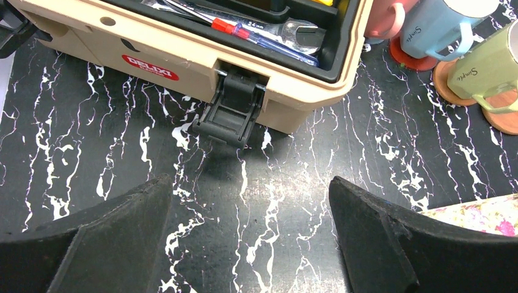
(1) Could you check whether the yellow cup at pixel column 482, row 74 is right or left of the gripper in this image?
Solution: right
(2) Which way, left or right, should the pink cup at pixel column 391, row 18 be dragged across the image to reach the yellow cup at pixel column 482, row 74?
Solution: right
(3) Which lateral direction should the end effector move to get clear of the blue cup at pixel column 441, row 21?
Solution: left
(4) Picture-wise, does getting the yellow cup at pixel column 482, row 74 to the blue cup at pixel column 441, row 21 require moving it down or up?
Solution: up
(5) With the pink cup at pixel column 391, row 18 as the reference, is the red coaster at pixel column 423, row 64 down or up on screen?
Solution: down
